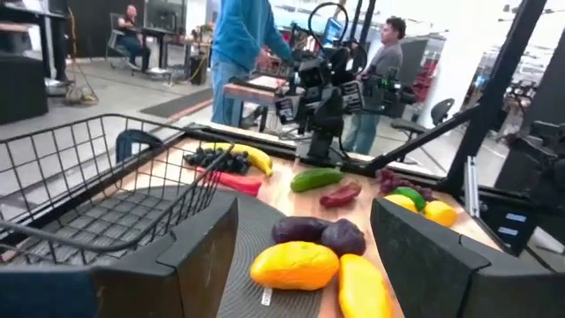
**How far back from the lens is pixel (21, 30)? Give it in cm. Just the number.**
305

**Depth comparison between pixel (21, 92) and pixel (71, 112): which is farther?**
pixel (71, 112)

**How far from the camera would you say pixel (446, 83) is? Give it in cm. Just the number.**
427

